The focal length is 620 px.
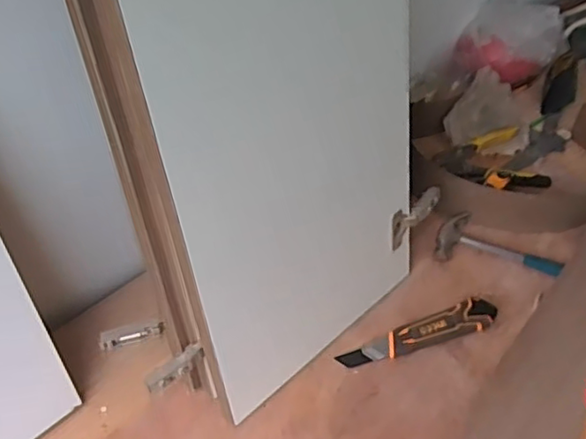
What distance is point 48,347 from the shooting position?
672 mm

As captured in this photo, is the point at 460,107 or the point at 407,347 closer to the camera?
the point at 407,347

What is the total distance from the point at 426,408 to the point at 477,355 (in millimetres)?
114

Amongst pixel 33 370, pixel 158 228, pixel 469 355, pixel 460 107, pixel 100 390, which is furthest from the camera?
pixel 460 107

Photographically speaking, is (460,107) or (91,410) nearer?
(91,410)

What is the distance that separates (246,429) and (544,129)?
79.4 centimetres

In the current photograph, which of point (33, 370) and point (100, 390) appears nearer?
point (33, 370)

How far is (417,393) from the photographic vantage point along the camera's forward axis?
77.8 centimetres

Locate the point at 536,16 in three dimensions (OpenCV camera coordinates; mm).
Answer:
(445, -373, 1140)

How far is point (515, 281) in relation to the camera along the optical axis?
0.906 meters

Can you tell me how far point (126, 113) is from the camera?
0.536 metres

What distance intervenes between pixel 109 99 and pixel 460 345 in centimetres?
56.9

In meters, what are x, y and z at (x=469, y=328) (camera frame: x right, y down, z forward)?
(0.235, 0.146, 0.830)

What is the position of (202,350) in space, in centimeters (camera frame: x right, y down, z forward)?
(-9.8, 14.2, 66.6)

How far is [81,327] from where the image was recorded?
0.779 metres

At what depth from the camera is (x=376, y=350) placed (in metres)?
0.813

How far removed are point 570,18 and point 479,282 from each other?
0.800m

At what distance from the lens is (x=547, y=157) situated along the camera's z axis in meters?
1.108

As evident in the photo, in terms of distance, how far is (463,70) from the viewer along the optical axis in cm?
123.2

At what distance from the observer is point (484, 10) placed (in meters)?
1.213

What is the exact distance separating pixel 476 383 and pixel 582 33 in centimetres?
95.9

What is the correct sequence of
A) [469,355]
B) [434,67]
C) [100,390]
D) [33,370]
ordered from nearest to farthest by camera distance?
[33,370]
[100,390]
[469,355]
[434,67]

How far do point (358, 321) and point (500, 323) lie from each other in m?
0.194
